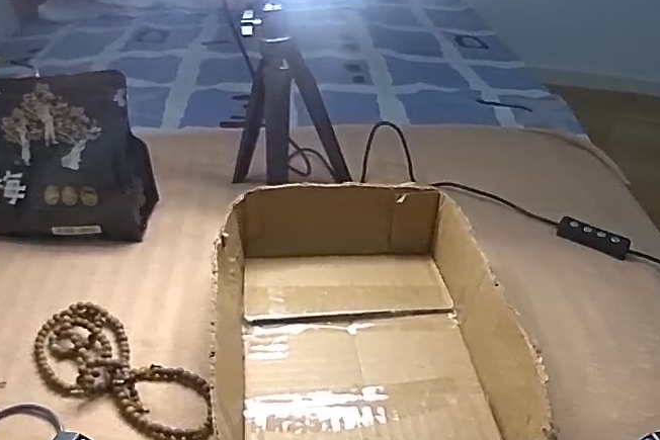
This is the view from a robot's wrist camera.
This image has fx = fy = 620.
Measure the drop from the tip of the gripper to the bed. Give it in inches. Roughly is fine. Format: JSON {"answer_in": 8}
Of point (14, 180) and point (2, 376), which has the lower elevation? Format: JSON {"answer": "point (2, 376)"}
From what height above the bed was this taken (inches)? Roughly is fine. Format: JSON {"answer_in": 12}
